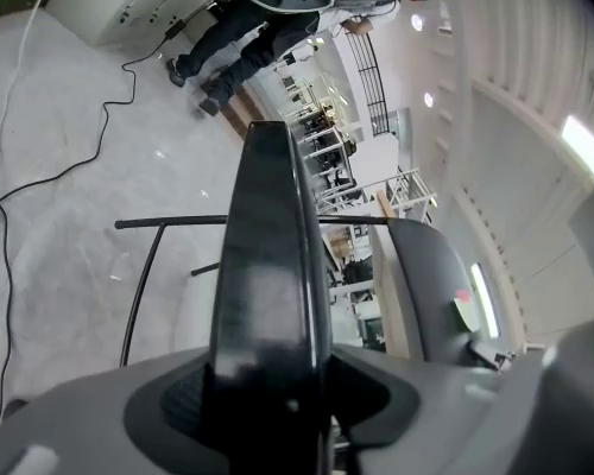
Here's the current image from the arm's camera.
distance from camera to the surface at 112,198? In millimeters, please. The surface at 112,198 sits about 368 millimeters away.
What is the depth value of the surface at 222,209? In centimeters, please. I'd say 89.2 centimeters.
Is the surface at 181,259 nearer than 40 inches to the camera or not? yes
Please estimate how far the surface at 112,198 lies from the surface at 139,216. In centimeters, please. They're about 10.4 centimeters apart.
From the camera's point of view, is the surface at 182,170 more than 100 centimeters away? no
